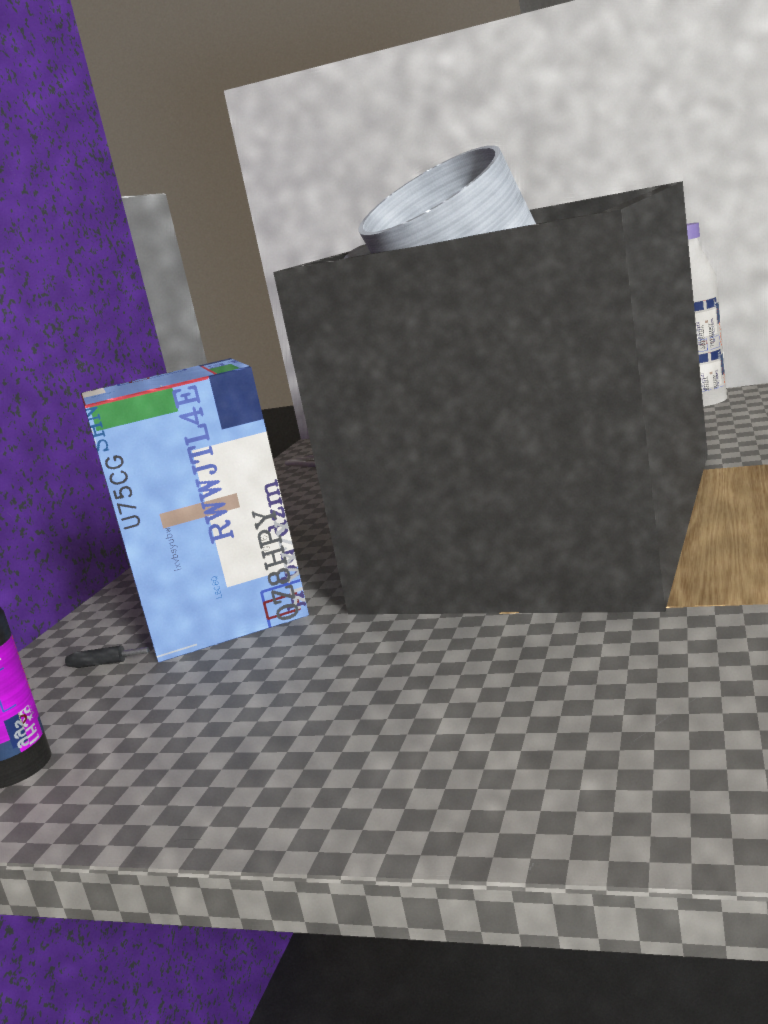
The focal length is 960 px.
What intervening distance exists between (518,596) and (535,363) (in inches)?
5.55

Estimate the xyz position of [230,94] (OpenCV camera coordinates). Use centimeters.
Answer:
(-17.3, -47.0, 107.7)

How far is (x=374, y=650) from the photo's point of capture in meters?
0.563

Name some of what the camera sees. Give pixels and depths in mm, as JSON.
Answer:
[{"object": "plug", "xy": [101, 656], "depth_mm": 613}]

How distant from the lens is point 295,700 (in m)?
0.522

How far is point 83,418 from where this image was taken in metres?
1.027

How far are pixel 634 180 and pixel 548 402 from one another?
0.574 metres

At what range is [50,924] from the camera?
91.0cm

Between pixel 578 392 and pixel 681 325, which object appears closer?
pixel 578 392

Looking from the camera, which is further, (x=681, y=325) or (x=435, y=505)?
(x=681, y=325)

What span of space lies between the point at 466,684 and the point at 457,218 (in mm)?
248

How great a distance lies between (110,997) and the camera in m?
0.985

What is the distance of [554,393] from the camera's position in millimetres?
519

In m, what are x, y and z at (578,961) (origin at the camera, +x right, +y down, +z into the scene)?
(0.252, 0.583, 1.241)

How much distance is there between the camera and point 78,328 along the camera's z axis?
3.386 feet

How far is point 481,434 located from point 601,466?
6.9cm

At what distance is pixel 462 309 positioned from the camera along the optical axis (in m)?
0.522

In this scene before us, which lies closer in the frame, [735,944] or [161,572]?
[735,944]
